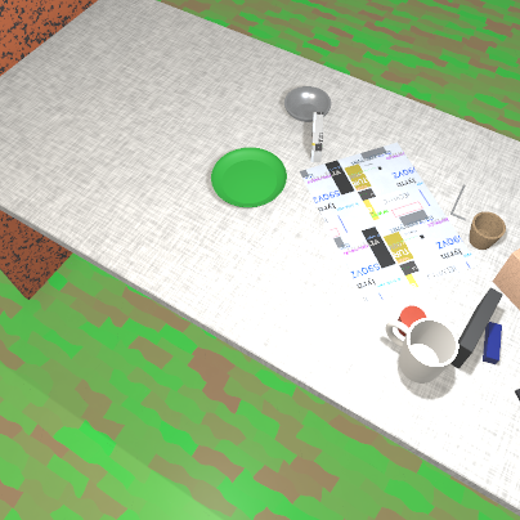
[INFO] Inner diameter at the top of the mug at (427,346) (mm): 64
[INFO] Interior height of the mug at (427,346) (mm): 81
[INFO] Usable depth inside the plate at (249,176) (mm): 15
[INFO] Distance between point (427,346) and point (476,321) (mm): 89
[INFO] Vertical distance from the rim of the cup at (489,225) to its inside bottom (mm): 40
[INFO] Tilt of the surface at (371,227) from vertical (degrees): 90
